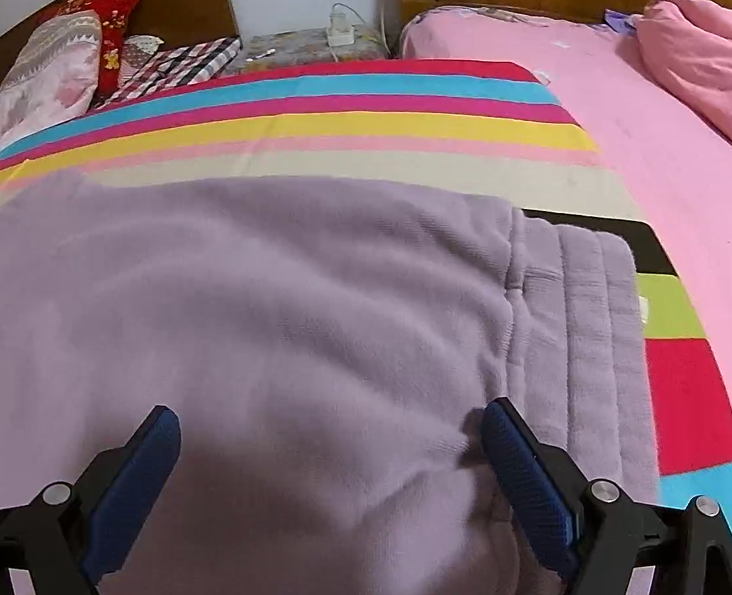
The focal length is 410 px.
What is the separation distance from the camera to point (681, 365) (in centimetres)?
14.3

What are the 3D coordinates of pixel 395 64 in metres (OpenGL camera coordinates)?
(0.035, 0.244, -0.378)

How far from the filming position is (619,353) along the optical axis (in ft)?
0.426

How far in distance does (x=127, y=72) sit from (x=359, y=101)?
4.157 feet

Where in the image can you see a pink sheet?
[692, 235]

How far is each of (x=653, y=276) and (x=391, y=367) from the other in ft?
0.513

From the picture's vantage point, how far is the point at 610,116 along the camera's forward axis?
49.7 cm

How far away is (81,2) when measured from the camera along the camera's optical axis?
918 millimetres

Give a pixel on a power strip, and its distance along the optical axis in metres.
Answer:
(341, 33), 1.079 metres

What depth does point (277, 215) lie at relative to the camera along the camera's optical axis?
0.177 m

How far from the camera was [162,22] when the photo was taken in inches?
45.92

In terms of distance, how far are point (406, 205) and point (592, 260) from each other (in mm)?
82

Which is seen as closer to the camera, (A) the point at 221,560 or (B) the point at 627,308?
(A) the point at 221,560

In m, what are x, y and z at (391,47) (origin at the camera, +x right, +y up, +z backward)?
(0.101, 0.855, -1.210)

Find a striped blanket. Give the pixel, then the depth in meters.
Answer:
(330, 129), 0.281 meters

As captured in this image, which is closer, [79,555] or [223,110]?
[79,555]

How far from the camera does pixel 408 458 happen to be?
0.109 metres

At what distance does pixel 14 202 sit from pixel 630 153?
2.204 ft

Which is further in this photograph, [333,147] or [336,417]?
[333,147]

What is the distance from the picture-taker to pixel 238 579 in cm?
9.2
